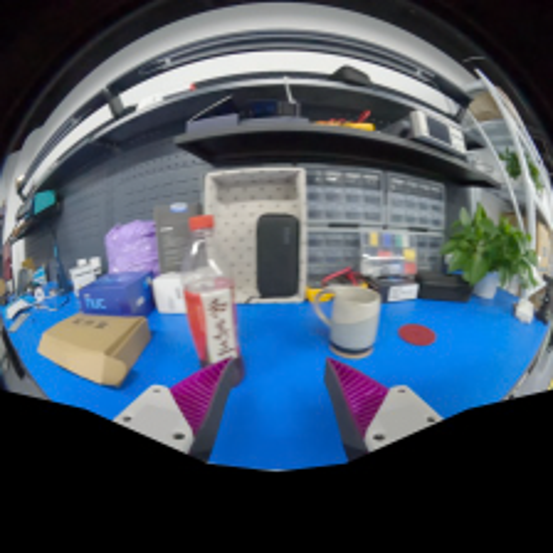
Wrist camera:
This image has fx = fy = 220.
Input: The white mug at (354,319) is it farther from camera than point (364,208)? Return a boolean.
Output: False
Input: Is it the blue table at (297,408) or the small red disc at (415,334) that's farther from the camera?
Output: The small red disc.
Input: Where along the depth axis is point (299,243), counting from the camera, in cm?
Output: 53.9 centimetres.
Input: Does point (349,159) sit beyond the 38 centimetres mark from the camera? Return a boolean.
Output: True
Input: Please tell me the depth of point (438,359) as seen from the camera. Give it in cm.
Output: 27.8 centimetres.
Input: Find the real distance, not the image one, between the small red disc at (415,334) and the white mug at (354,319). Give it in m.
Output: 0.188 metres.
